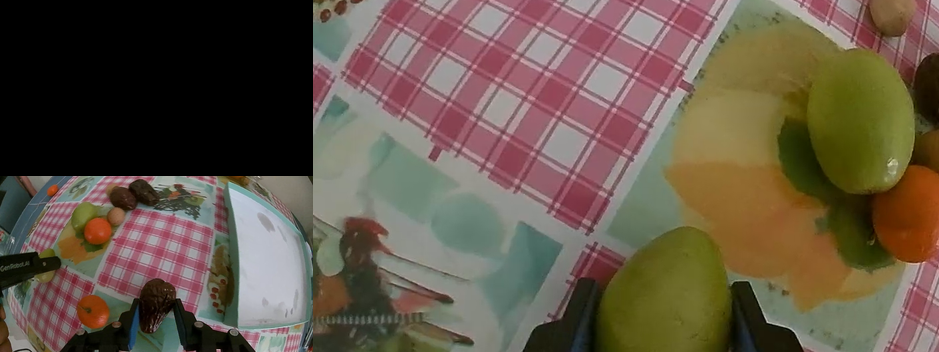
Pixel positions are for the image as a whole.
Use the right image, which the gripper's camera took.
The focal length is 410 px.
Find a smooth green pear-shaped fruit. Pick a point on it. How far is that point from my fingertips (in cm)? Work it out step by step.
Where the fingertips would meet: at (657, 288), depth ~ 13.1 cm
Smooth green pear-shaped fruit: at (662, 321), depth ~ 9.4 cm
Forward = object depth - fingertip depth = 9.4 - 13.1 = -3.7 cm
Right of the fingertips ~ 0.1 cm
Down from the fingertips ~ -0.2 cm
Straight-line distance = sqrt(forward**2 + right**2 + down**2) = sqrt((-3.7)**2 + 0.1**2 + (-0.2)**2) = 3.7 cm
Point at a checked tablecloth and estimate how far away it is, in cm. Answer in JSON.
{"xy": [545, 34], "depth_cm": 13.9}
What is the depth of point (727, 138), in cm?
14.3
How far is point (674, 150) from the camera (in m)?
0.139
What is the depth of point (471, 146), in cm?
12.8
